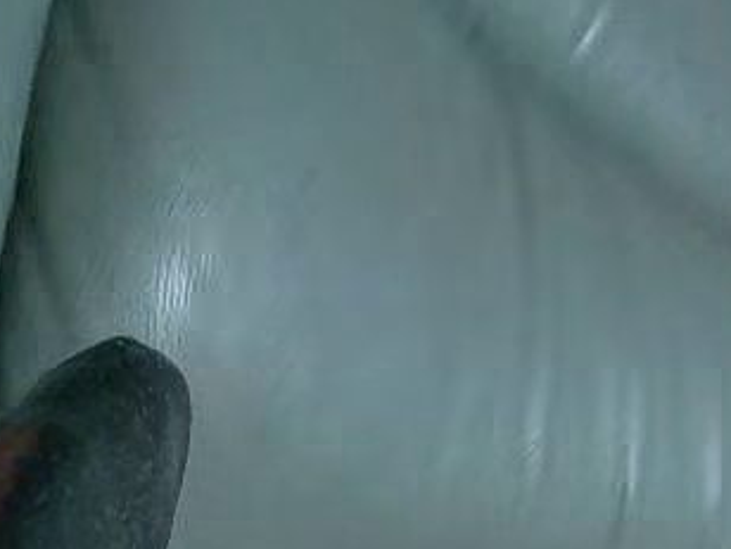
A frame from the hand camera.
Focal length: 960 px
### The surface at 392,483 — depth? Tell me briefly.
It's roughly 247 mm from the lens.

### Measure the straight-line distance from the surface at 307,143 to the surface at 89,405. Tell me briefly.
180 mm

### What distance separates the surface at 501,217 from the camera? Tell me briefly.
Its depth is about 301 mm.

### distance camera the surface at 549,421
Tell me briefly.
I'd estimate 289 mm.

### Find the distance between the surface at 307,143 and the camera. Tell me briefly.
Maybe 256 mm.

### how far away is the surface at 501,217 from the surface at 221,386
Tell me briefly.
Roughly 122 mm.

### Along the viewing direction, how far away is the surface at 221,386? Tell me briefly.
Roughly 214 mm from the viewpoint.

